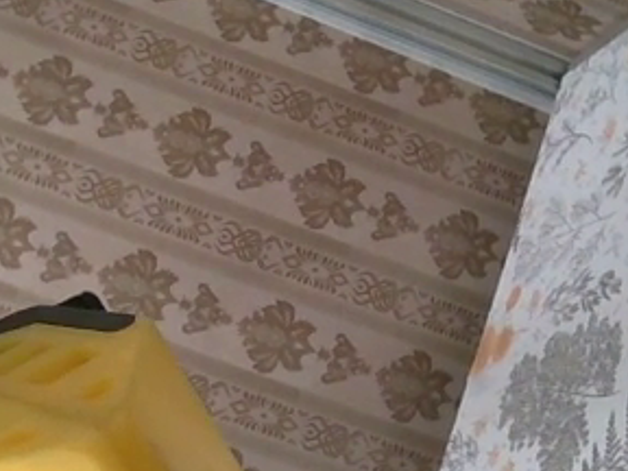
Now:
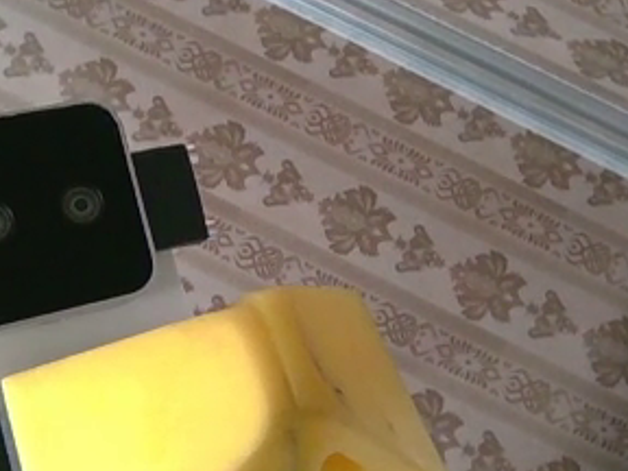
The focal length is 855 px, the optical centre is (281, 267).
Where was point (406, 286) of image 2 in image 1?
[248, 203]
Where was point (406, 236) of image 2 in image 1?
[244, 153]
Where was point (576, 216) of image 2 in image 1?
[409, 118]
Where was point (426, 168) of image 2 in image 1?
[257, 84]
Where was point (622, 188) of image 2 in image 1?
[450, 86]
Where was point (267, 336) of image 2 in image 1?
moved
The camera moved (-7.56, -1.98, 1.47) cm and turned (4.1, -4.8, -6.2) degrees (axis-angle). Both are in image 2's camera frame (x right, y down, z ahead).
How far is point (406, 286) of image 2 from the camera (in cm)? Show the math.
In image 1: (248, 203)
Lens distortion: small
Corrected for the turn = (248, 203) rotated by (-4.1, 4.8, 6.2) degrees = (323, 265)
Parallax in x = 323 − 406 = -83 px
Pixels from centre = 323 − 281 = 42 px
Depth = (focal length × move right − pixels from centre × move ahead) ÷ parallax = (855 × (-7.56) − 42 × 1.47) ÷ (-83) = (-6463.8 − 61.74) ÷ (-83) = -6525.54 ÷ (-83) = 78.6 cm
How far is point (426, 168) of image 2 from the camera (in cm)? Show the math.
In image 1: (257, 84)
Lens distortion: small
Corrected for the turn = (257, 84) rotated by (-4.1, 4.8, 6.2) degrees = (345, 149)
Parallax in x = 345 − 426 = -81 px
Pixels from centre = 345 − 281 = 64 px
Depth = (focal length × move right − pixels from centre × move ahead) ÷ parallax = (855 × (-7.56) − 64 × 1.47) ÷ (-81) = (-6463.8 − 94.08) ÷ (-81) = -6557.88 ÷ (-81) = 81.0 cm
